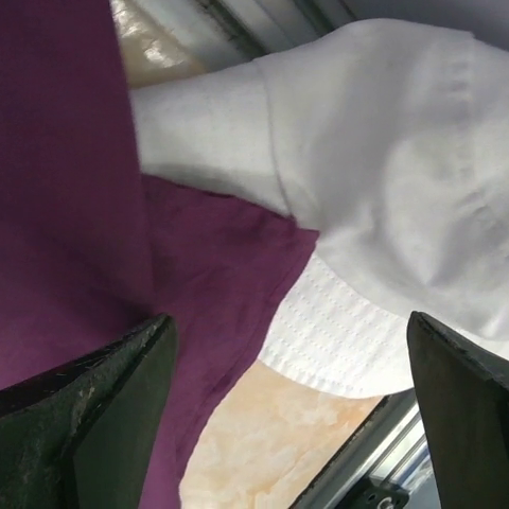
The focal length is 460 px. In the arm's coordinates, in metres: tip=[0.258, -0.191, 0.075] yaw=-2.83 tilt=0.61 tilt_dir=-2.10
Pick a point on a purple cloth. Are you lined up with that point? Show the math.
Purple cloth: pixel (27, 248)
Where the gripper would land, going straight down: (245, 267)
Error right in the image ≈ -0.070 m
Error up in the image ≈ 0.028 m
Image right, in the arm's axes = (cos(yaw), sin(yaw)) = (cos(-2.83), sin(-2.83)) = (-0.952, -0.307)
Image up, in the arm's axes = (-sin(yaw), cos(yaw)) = (0.307, -0.952)
Move = error right * image right + error up * image up = -0.070 * (-0.952, -0.307) + 0.028 * (0.307, -0.952) = (0.075, -0.005) m
Goal = tip + move = (0.258, -0.191) + (0.075, -0.005) = (0.333, -0.196) m
Length of the move = sqrt(0.075^2 + (-0.005)^2) = 0.075 m
Lined up (within 0.02 m)? 0.075 >= 0.02, so no
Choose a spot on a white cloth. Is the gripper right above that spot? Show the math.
White cloth: pixel (460, 159)
Where the gripper would land, going straight down: (245, 267)
Error right in the image ≈ 0.066 m
Error up in the image ≈ 0.045 m
Image right, in the arm's axes = (cos(yaw), sin(yaw)) = (cos(-2.83), sin(-2.83)) = (-0.952, -0.307)
Image up, in the arm's axes = (-sin(yaw), cos(yaw)) = (0.307, -0.952)
Move = error right * image right + error up * image up = 0.066 * (-0.952, -0.307) + 0.045 * (0.307, -0.952) = (-0.049, -0.063) m
Goal = tip + move = (0.258, -0.191) + (-0.049, -0.063) = (0.209, -0.254) m
Length of the move = sqrt((-0.049)^2 + (-0.063)^2) = 0.080 m
Lined up (within 0.02 m)? 0.080 >= 0.02, so no
